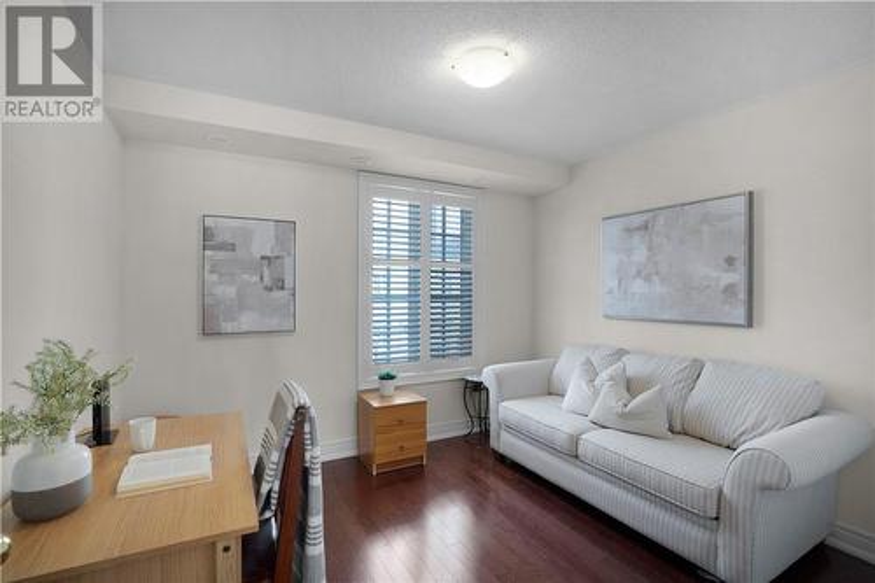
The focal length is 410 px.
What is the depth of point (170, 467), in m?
1.442
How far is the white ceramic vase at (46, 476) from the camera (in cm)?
115.9
